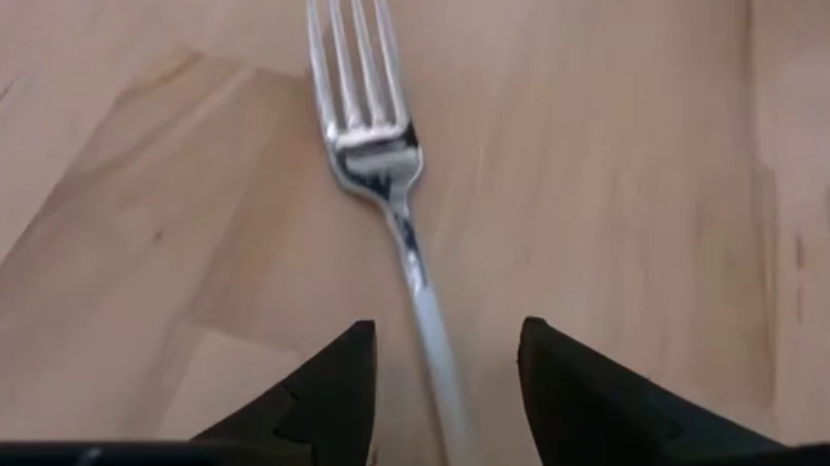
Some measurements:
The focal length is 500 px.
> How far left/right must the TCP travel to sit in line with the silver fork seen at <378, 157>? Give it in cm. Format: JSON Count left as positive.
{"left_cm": 1.9}
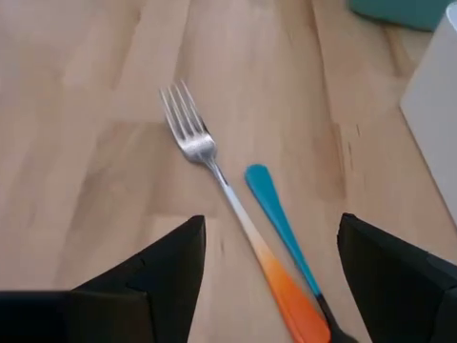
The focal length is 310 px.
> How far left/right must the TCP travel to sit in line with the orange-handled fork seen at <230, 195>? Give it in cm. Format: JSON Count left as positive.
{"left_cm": 2.2}
